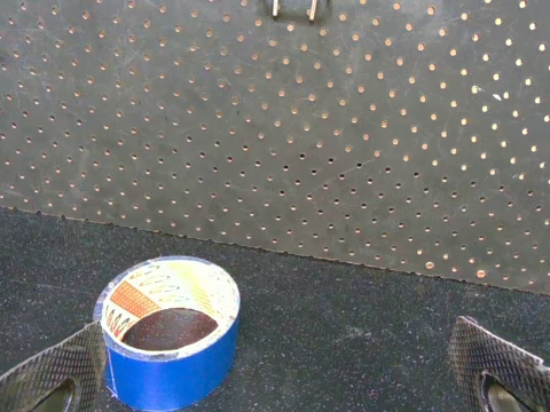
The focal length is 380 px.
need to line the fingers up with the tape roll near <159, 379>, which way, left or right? left
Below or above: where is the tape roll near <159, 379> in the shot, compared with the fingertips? below
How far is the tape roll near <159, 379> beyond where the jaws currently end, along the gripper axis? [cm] 6.7
